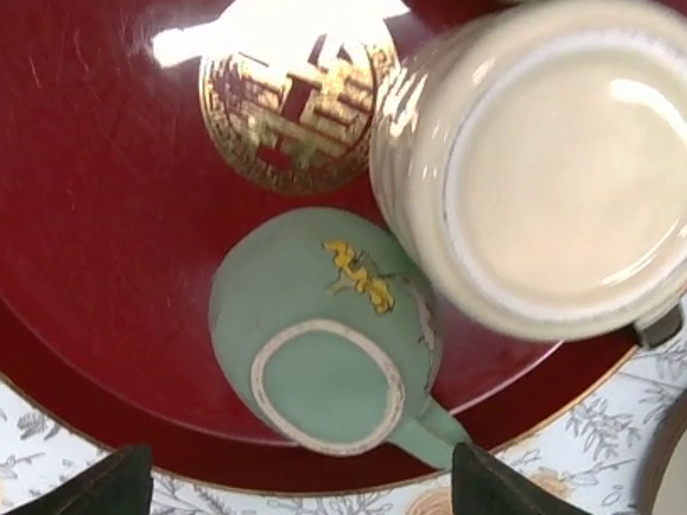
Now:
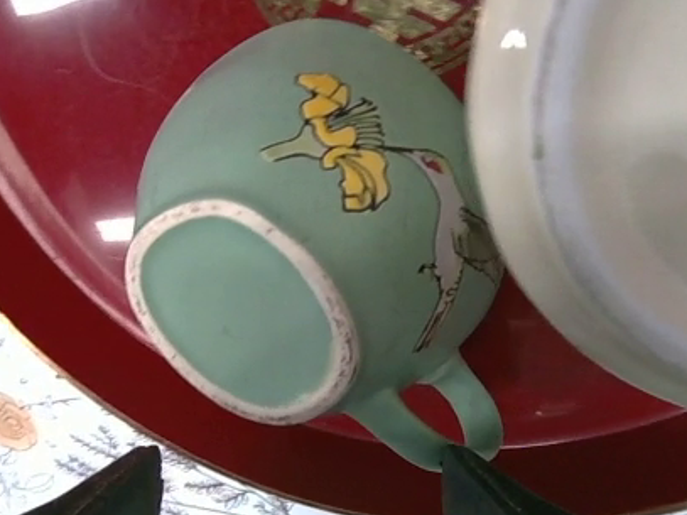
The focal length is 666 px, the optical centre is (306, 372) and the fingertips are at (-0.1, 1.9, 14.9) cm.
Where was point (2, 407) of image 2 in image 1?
out of view
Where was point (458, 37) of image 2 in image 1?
[346, 166]
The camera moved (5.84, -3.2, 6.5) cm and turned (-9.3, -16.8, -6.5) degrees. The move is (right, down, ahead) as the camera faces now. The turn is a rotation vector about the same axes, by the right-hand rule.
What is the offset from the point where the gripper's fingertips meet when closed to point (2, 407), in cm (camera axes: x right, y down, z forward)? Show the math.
Same point in image 1: out of view, so can't triangulate
Depth by eye ≈ 26.8 cm
Right of the camera = (x - centre x) · depth / focal length = (2 - 306) · 26.8 / 666 = -12.2 cm
Down from the camera = (y - centre y) · depth / focal length = (407 - 372) · 26.8 / 666 = 1.4 cm
Offset = (right, down, depth) - fingertips = (-12.2, 1.4, 26.8) - (-0.1, 1.9, 14.9) = (-12.1, -0.5, 11.9) cm
Between the fingers? no
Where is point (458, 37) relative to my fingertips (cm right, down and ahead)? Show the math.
Same point in image 1: (346, 166)
Lens distortion: small
With the camera's turn undone = (346, 166) rotated by (9.3, 16.8, 6.5) degrees = (596, 38)
Shift in x = 596 - 458 = 138 px
Pixels from centre = 596 - 306 = 290 px
Depth = (focal length · move right - pixels from centre · move ahead) / shift = (666 · 5.84 - 290 · 6.5) / 138 = (3889.44 - 1885) / 138 = 2004.44 / 138 = 14.5 cm
Right of the camera = (x - centre x) · depth / focal length = (458 - 306) · 14.5 / 666 = 3.3 cm
Down from the camera = (y - centre y) · depth / focal length = (37 - 372) · 14.5 / 666 = -7.3 cm
Offset = (right, down, depth) - fingertips = (3.3, -7.3, 14.5) - (-0.1, 1.9, 14.9) = (3.4, -9.2, -0.4) cm
Between the fingers? no
